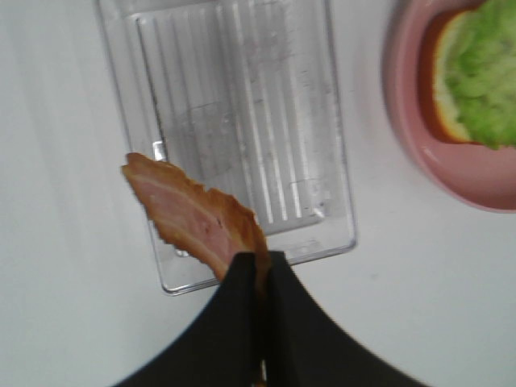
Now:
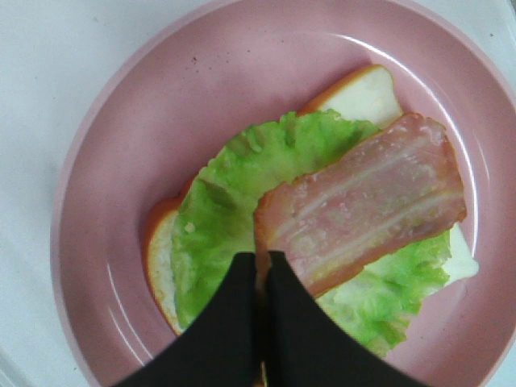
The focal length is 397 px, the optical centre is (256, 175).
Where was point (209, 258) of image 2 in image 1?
[470, 42]
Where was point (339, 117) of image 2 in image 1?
out of view
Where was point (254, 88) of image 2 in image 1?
out of view
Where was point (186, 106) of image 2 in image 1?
out of view
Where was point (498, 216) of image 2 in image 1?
out of view
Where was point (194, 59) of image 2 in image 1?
out of view
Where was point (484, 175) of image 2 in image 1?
out of view
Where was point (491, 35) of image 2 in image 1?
out of view
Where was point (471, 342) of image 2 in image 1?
out of view
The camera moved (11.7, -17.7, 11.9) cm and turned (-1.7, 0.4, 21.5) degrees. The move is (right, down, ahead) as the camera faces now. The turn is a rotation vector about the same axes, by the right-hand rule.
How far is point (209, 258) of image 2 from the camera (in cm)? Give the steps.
Same point in image 1: (470, 42)
Lens distortion: small
With the camera's turn undone = (470, 42) rotated by (1.7, -0.4, -21.5) degrees = (403, -40)
Disparity in y = -40 - 258 = -298 px
Pixels from centre = -40 - 175 = -215 px
Depth = (focal length * move down - pixels from centre * move ahead) / disparity = (397 * (-17.7) - (-215) * 11.9) / (-298) = (-7026.9 - (-2558.5)) / (-298) = -4468.4 / (-298) = 15.0 cm
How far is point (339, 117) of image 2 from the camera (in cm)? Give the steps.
Same point in image 1: out of view, so can't triangulate
Depth: about 16.3 cm
